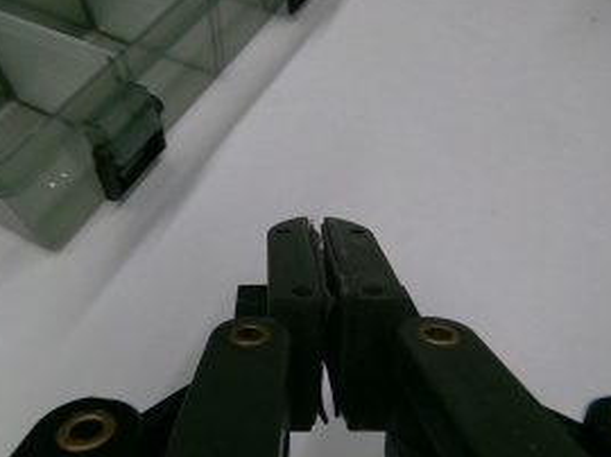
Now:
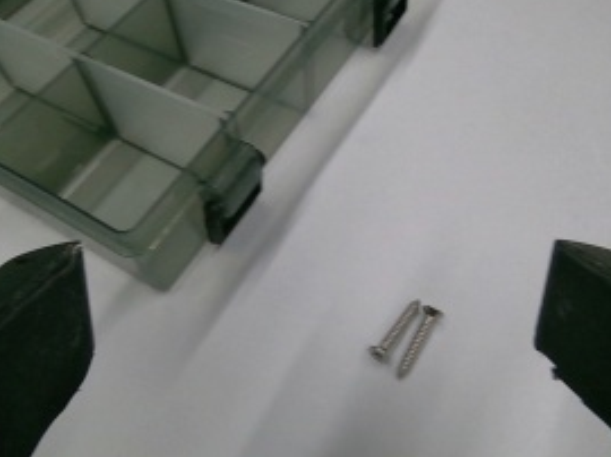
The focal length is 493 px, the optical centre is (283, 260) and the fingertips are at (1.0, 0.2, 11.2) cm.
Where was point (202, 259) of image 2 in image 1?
[100, 218]
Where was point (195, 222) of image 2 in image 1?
[87, 173]
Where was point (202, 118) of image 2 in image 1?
[91, 59]
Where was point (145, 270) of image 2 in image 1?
[35, 227]
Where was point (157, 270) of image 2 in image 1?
[48, 228]
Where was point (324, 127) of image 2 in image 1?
[237, 90]
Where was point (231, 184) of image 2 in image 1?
[124, 128]
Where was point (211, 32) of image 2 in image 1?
out of view
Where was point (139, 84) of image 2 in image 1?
[22, 25]
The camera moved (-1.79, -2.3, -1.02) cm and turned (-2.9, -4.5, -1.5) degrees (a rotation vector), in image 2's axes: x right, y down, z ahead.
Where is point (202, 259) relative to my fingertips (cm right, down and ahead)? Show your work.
In image 1: (100, 218)
Lens distortion: small
Without the rotation = (100, 218) rotated by (2.9, 4.5, 1.5) degrees = (143, 190)
Disparity in y = 190 − 259 = -69 px
Pixels from centre = 190 − 260 = -70 px
Depth = (focal length × move down − pixels from centre × move ahead) / disparity = (493 × (-2.3) − (-70) × (-1.02)) / (-69) = (-1133.9 − 71.4) / (-69) = -1205.3 / (-69) = 17.5 cm
Right of the camera = (x − centre x) × depth / focal length = (202 − 283) × 17.5 / 493 = -2.9 cm
Down from the camera = (y − centre y) × depth / focal length = (259 − 260) × 17.5 / 493 = 0.0 cm
From the fingertips = (right, down, depth) − fingertips = (-2.9, 0.0, 17.5) − (1.0, 0.2, 11.2) = (-3.9, -0.2, 6.3) cm
Between the fingers? no
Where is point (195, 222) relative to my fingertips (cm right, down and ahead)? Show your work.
In image 1: (87, 173)
Lens distortion: small
Without the rotation = (87, 173) rotated by (2.9, 4.5, 1.5) degrees = (131, 145)
Disparity in y = 145 − 222 = -77 px
Pixels from centre = 145 − 260 = -115 px
Depth = (focal length × move down − pixels from centre × move ahead) / disparity = (493 × (-2.3) − (-115) × (-1.02)) / (-77) = (-1133.9 − 117.3) / (-77) = -1251.2 / (-77) = 16.2 cm
Right of the camera = (x − centre x) × depth / focal length = (195 − 283) × 16.2 / 493 = -2.9 cm
Down from the camera = (y − centre y) × depth / focal length = (222 − 260) × 16.2 / 493 = -1.2 cm
From the fingertips = (right, down, depth) − fingertips = (-2.9, -1.2, 16.2) − (1.0, 0.2, 11.2) = (-3.9, -1.4, 5.0) cm
Between the fingers? no
